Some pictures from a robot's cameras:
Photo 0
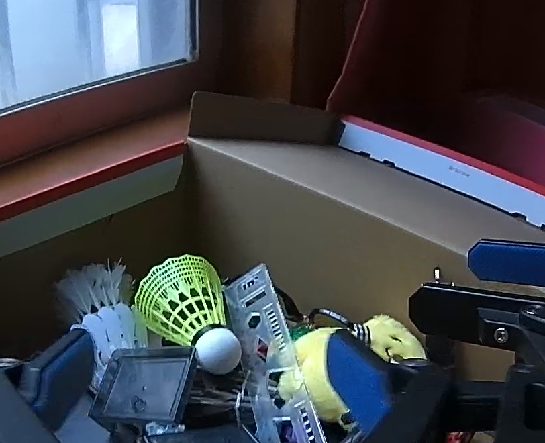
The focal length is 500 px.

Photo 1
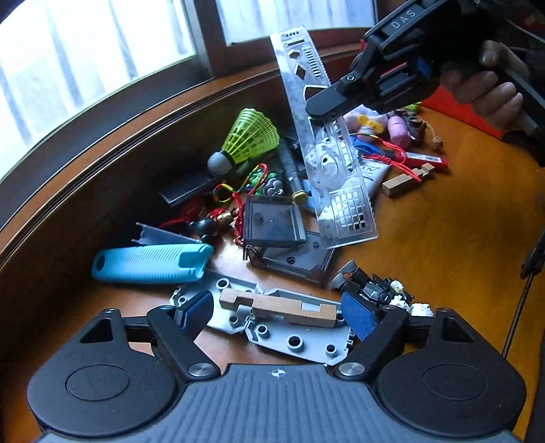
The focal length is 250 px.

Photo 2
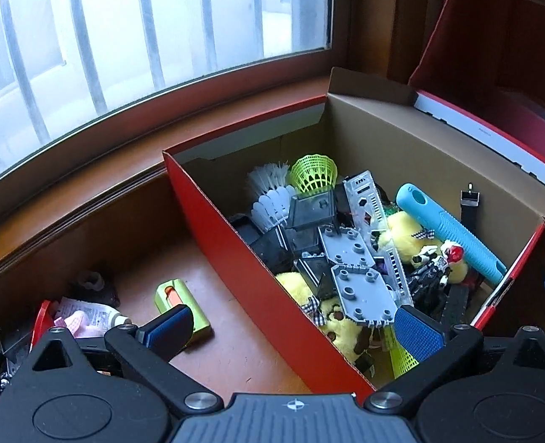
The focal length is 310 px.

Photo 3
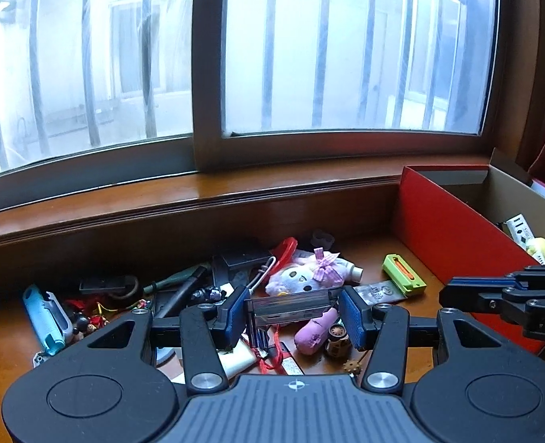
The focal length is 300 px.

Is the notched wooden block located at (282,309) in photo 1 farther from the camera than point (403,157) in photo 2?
No.
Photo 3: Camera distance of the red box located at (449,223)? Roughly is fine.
354 mm.
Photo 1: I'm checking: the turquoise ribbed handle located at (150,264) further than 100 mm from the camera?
Yes.
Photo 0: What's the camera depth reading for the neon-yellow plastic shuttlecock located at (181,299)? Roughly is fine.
322 mm.
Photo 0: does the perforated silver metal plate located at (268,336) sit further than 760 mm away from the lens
No.
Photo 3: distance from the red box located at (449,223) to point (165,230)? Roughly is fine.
376 mm.
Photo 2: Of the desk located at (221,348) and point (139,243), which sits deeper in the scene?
Point (139,243).
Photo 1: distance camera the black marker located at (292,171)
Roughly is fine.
249 mm.
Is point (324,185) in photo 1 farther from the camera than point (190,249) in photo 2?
No.
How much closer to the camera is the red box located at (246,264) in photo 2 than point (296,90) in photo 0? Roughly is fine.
357 mm.
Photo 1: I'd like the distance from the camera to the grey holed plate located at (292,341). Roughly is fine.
154 mm.
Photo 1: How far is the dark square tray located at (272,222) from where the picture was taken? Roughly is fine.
218 mm.
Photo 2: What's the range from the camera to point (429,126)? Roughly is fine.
413 mm.
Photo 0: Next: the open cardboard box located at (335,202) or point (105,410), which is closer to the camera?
Point (105,410).
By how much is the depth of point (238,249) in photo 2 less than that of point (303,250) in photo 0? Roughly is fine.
135 mm.
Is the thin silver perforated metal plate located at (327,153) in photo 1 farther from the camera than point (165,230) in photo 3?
No.
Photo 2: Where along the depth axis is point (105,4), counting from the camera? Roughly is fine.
374 mm.
